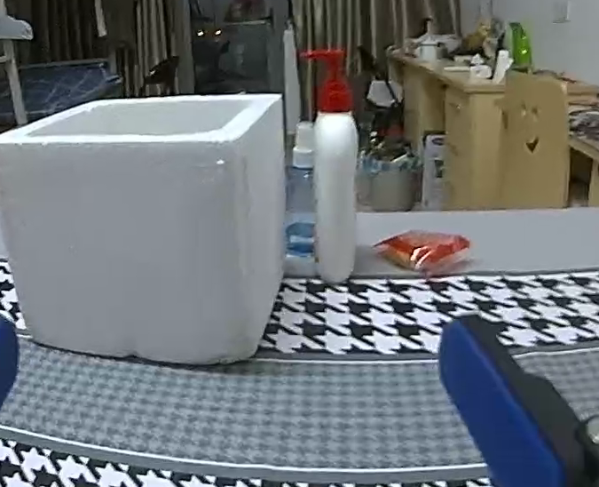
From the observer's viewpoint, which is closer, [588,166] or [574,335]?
[574,335]

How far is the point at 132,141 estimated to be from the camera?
29.7cm

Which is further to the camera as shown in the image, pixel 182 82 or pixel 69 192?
pixel 182 82

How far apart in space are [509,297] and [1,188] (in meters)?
0.404

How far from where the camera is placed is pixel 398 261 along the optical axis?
503 mm

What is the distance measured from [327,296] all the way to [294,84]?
3.570 meters

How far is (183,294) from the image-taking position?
1.098ft

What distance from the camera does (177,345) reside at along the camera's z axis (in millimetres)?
354

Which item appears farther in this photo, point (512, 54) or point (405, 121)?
point (405, 121)

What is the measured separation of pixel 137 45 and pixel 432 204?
238.2cm

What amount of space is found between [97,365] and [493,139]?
1727 mm

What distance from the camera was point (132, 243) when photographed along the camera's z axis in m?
0.324

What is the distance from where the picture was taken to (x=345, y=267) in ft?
1.564

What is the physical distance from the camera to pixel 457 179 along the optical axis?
2.059m

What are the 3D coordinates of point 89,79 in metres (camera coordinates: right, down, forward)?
(-1.379, -1.065, 3.282)

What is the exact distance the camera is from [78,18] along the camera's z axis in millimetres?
3524

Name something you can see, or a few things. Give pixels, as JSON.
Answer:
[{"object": "smaller clear bottle", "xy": [300, 198]}]

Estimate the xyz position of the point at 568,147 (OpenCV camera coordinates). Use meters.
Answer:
(0.572, -0.181, 1.036)
